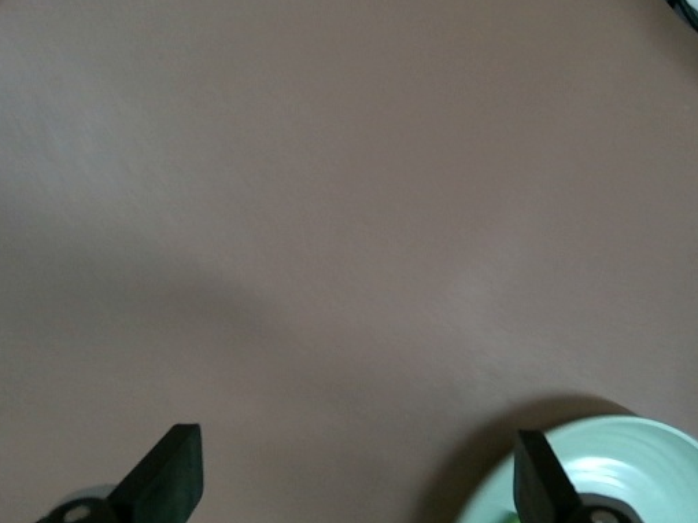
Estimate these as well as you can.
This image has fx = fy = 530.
[request] How should I move — left/right, up/down — so the gripper aims at the green plate at (636, 460)? I need it in mm. Just the number. Use signs: + is left and down.
[reply] (-155, 73)
